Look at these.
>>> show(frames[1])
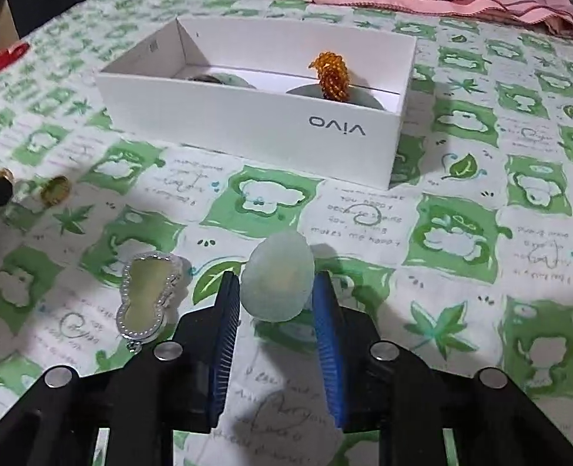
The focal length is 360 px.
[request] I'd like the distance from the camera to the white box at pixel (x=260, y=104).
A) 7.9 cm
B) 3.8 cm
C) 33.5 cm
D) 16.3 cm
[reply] D
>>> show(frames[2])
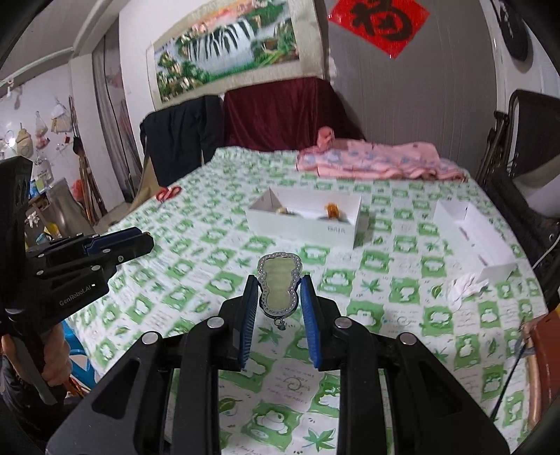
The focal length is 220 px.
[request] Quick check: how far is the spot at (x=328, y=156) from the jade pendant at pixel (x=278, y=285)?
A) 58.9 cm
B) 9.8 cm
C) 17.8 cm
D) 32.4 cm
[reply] A
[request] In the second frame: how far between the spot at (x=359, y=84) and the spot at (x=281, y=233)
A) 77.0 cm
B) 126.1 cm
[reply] A
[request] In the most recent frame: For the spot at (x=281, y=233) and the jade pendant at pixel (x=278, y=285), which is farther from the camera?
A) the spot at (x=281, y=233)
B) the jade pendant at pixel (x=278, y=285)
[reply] A
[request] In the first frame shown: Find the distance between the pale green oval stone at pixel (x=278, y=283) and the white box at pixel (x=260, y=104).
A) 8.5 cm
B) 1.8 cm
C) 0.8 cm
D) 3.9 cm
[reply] A
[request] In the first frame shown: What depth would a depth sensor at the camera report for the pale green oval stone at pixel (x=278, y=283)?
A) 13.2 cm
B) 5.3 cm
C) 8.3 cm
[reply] A
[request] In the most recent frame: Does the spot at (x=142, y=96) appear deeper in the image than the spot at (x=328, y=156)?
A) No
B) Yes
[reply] B
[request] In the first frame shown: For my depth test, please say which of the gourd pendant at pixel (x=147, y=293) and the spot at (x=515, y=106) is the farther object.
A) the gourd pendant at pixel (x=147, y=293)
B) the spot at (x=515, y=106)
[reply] B
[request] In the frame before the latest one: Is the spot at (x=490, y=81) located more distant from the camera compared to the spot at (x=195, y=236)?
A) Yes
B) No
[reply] A
